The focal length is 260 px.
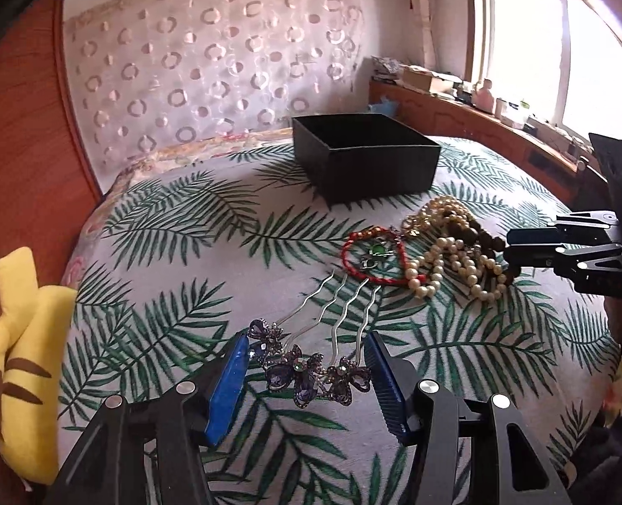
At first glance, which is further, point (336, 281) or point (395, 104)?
point (395, 104)

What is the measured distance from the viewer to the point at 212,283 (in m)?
0.17

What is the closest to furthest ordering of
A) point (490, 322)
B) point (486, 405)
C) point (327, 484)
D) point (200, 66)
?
point (486, 405) → point (327, 484) → point (490, 322) → point (200, 66)

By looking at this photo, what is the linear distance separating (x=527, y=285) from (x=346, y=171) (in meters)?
0.20

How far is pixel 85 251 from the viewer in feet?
1.76

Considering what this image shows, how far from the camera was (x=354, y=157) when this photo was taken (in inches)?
8.43

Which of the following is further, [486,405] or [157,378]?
[157,378]

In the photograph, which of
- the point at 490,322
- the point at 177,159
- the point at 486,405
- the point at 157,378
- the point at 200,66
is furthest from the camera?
the point at 200,66

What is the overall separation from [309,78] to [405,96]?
2.541ft

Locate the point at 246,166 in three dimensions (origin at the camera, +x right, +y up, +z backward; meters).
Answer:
(-0.083, 0.113, -0.316)

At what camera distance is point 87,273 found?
0.18 m

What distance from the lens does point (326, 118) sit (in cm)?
30.0

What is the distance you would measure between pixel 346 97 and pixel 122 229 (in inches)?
87.90

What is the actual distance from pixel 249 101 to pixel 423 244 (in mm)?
2038

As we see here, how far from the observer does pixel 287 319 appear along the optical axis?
0.504ft

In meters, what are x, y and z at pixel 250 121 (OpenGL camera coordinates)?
(-0.486, 1.072, -1.864)

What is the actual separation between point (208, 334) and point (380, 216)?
0.17 m

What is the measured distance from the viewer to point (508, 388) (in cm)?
10.8

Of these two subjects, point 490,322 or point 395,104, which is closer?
point 490,322

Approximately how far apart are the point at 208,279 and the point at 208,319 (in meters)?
0.04

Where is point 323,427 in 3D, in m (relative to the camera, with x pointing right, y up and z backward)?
(0.007, -0.086, -0.106)

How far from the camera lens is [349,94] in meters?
1.93

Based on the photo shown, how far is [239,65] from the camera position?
1523 millimetres
